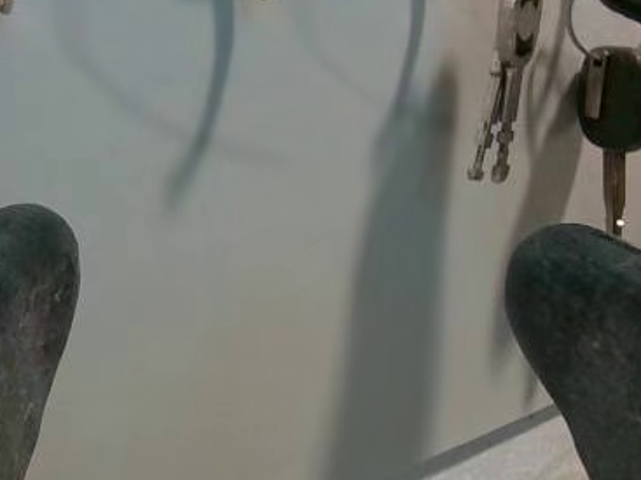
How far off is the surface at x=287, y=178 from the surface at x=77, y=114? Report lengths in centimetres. 6.1 cm
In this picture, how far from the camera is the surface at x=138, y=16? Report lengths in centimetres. 16.2 cm
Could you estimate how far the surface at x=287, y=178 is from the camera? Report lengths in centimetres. 19.7 cm
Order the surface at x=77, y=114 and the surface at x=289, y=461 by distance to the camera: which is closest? the surface at x=77, y=114
